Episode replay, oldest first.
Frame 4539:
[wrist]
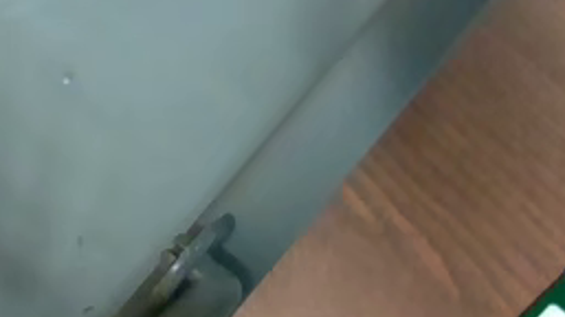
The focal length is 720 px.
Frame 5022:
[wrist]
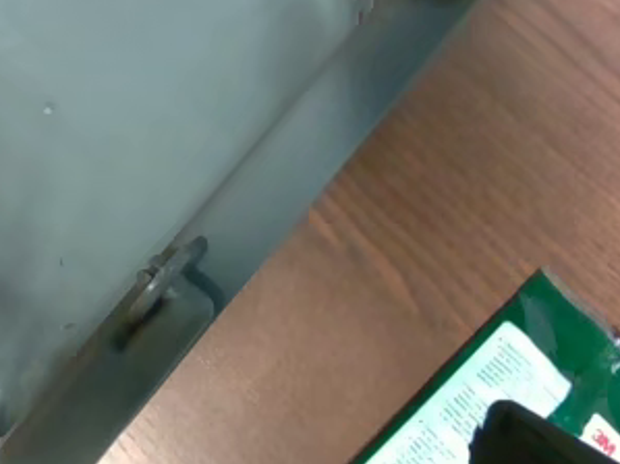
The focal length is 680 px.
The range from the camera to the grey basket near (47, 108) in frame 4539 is 40.0 cm.
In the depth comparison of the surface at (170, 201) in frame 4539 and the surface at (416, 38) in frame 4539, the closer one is the surface at (416, 38) in frame 4539.
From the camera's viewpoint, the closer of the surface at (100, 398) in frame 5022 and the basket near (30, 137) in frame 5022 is the surface at (100, 398) in frame 5022.
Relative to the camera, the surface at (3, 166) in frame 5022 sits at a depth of 37.7 cm.
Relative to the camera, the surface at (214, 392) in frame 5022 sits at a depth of 40.0 cm.
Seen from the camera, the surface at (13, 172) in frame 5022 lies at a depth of 37.8 cm.
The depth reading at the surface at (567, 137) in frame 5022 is 47.0 cm.
